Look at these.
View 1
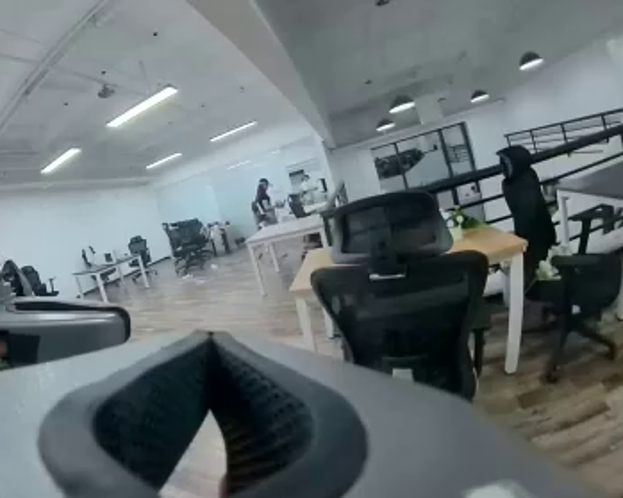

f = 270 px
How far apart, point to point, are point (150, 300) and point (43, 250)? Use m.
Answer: Somewhere around 2.95 m.
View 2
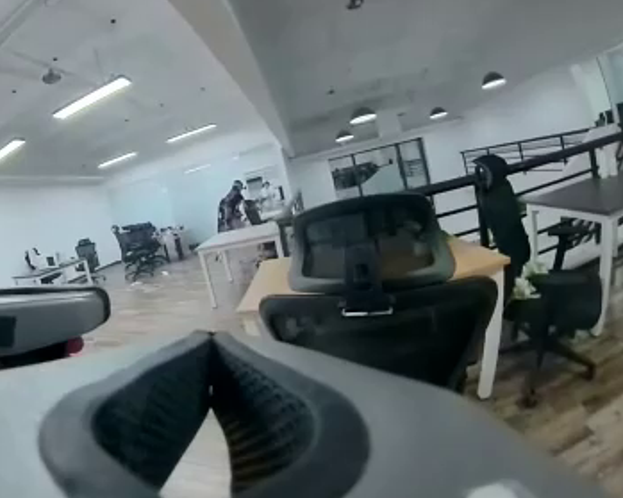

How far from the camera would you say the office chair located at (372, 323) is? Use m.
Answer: I'd say 0.59 m.
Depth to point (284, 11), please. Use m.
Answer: 2.82 m or so.
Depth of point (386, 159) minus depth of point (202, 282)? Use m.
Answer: Roughly 3.90 m.
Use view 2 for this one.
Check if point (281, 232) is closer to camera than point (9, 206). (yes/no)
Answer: yes
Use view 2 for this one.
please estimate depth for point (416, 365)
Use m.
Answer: The camera is 0.65 m from point (416, 365).
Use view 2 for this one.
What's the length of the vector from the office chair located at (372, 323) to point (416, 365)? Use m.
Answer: Close to 0.18 m.
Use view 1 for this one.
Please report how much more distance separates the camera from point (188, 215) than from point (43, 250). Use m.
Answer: 2.29 m behind.
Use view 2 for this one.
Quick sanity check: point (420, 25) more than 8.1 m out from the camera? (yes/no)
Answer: no
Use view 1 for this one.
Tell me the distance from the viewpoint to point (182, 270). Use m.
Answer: Around 5.90 m.
